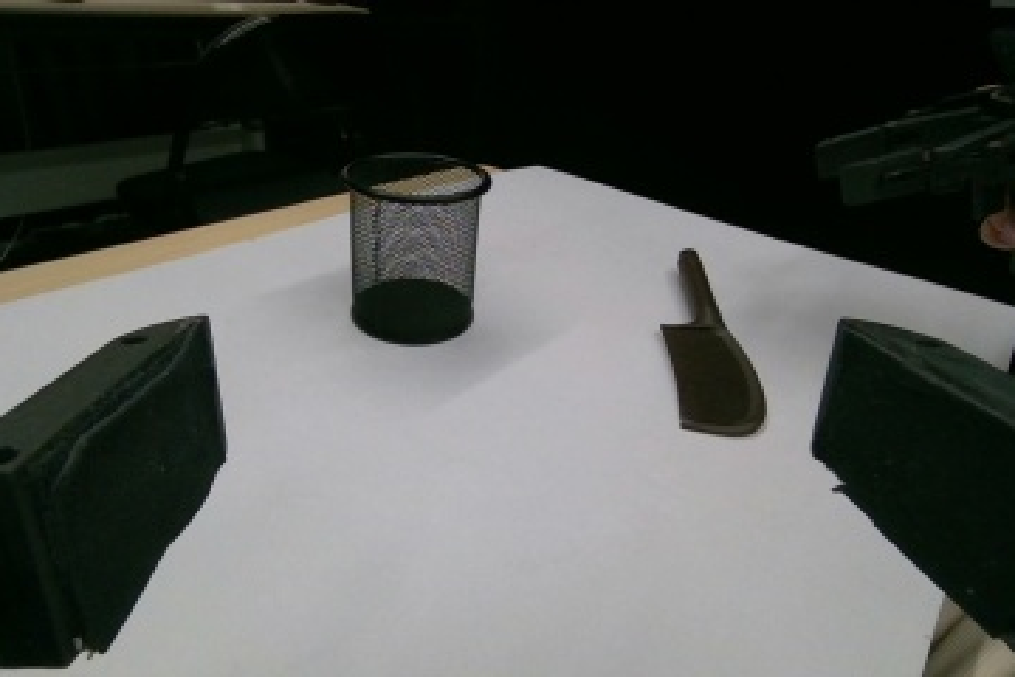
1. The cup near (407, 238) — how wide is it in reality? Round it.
about 0.07 m
